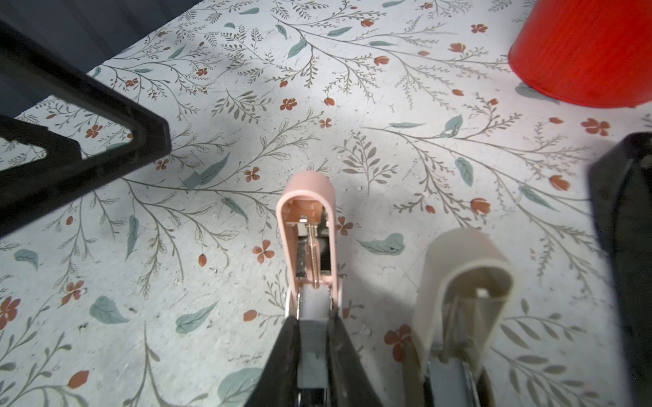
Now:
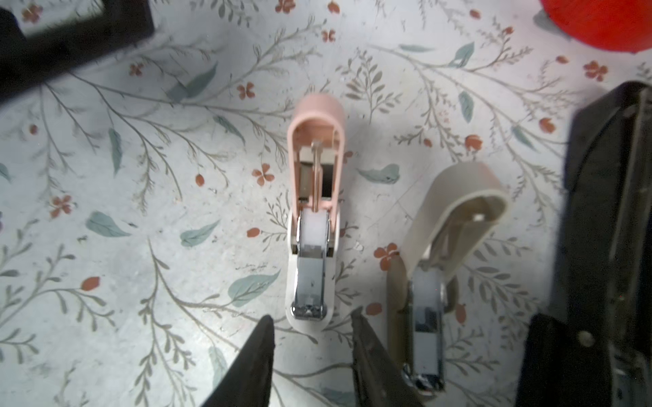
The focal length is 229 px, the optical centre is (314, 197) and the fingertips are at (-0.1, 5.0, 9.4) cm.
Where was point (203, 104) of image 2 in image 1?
[213, 189]
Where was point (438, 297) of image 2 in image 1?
[468, 399]
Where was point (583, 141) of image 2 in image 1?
[606, 197]
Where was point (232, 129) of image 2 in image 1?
[237, 208]
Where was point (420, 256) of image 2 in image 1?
[430, 342]
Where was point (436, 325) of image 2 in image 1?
out of view
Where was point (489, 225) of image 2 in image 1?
[501, 301]
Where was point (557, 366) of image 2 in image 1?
out of view
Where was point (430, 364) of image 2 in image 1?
out of view
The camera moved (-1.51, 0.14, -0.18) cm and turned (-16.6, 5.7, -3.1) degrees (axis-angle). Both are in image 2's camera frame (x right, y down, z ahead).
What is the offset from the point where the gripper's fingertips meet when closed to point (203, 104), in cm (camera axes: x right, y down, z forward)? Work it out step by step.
Match in image 1: (213, 189)
Lens distortion: small
Corrected for the turn = (213, 189) rotated by (16.6, -5.7, 3.1) degrees = (180, 111)
Disparity in x = 180 - 203 = -23 px
Pixels from centre = 180 - 314 = -134 px
Depth = (focal length * move right - pixels from centre * move ahead) / disparity = (229 * (-1.51) - (-134) * (-0.18)) / (-23) = (-345.79 - 24.12) / (-23) = -369.91 / (-23) = 16.1 cm
Right of the camera ~ -7.7 cm
Down from the camera ~ -6.1 cm
From the fingertips = (right, down, depth) - fingertips = (-7.7, -6.1, 16.1) - (-0.1, 5.0, 9.4) = (-7.6, -11.1, 6.7) cm
Between the fingers? no
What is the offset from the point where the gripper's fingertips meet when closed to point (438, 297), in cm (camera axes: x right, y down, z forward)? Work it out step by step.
Match in image 1: (468, 399)
Lens distortion: small, but non-square pixels can throw off triangulation
Depth ~ 11.3 cm
Right of the camera ~ 6.2 cm
Down from the camera ~ 4.6 cm
From the fingertips = (right, down, depth) - fingertips = (6.2, 4.6, 11.3) - (-0.1, 5.0, 9.4) = (6.3, -0.4, 1.9) cm
Between the fingers? no
